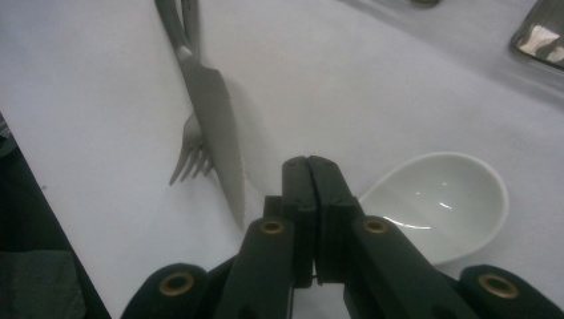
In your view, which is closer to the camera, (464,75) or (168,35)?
(464,75)

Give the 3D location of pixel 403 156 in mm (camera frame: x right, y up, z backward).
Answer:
(61, 2, -145)

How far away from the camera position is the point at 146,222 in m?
0.146

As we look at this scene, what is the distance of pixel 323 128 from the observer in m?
0.158

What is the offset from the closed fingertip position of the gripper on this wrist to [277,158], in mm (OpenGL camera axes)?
(-11, 7, -41)

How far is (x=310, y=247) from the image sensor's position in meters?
0.076

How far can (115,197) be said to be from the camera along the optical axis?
0.155 m

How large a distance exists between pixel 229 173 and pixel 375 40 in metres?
0.126

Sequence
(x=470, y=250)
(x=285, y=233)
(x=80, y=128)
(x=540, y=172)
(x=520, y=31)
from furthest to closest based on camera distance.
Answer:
1. (x=80, y=128)
2. (x=520, y=31)
3. (x=540, y=172)
4. (x=470, y=250)
5. (x=285, y=233)

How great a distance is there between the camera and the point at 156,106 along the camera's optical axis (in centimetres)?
18.1

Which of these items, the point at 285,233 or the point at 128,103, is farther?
the point at 128,103

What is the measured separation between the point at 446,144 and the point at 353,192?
54mm

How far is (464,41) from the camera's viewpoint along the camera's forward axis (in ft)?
0.564

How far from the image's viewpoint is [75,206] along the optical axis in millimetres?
155

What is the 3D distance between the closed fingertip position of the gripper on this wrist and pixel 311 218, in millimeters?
38

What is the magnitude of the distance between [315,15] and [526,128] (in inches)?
5.56

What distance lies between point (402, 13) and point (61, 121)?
9.17 inches

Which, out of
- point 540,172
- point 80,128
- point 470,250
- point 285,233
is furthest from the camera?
point 80,128

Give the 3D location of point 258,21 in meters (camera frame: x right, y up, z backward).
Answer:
(-0.016, 0.098, -0.205)

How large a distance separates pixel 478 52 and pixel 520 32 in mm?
20

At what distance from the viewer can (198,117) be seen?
15.1 cm

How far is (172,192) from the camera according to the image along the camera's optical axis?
0.499 ft

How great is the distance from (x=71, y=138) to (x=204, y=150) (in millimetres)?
93

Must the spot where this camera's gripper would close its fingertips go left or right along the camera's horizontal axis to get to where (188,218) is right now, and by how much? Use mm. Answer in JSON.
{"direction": "left", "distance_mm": 55}

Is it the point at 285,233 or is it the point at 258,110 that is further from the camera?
the point at 258,110

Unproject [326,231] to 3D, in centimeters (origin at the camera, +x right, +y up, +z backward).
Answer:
(1.2, -1.9, -7.5)

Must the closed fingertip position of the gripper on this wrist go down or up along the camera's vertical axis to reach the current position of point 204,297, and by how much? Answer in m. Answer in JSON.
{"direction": "down", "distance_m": 0.019}
